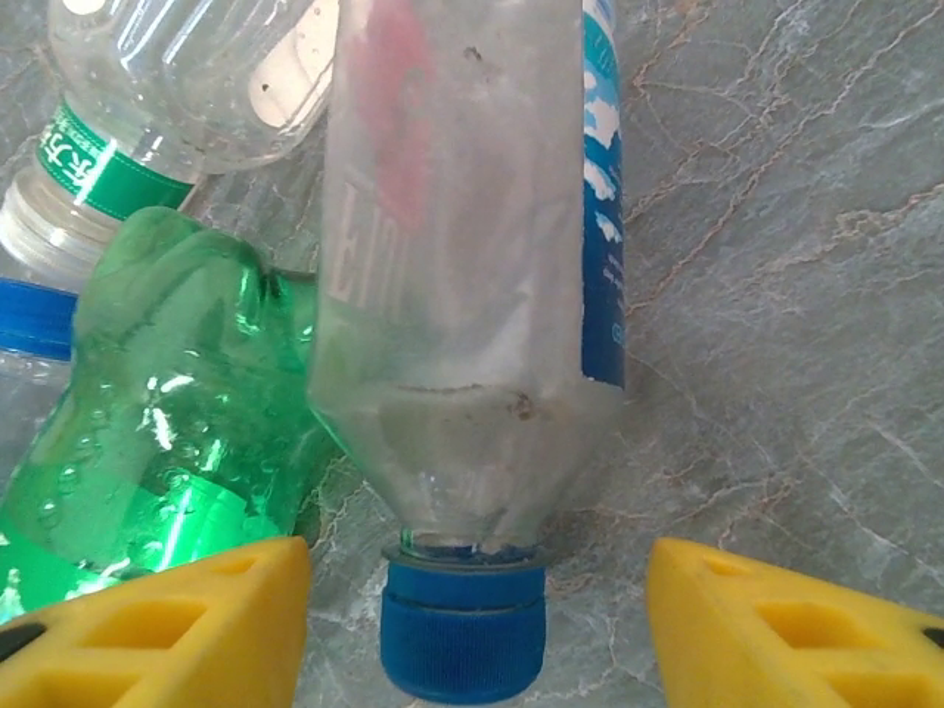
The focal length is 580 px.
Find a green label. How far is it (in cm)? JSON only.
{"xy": [103, 177], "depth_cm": 15.8}
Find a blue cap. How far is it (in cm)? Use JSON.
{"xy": [463, 627], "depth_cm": 9.3}
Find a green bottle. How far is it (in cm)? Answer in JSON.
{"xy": [182, 450], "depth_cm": 11.1}
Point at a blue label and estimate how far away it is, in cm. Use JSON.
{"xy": [605, 339], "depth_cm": 9.1}
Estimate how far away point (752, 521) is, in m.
0.12
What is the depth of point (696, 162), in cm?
13.3
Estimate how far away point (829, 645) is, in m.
0.07
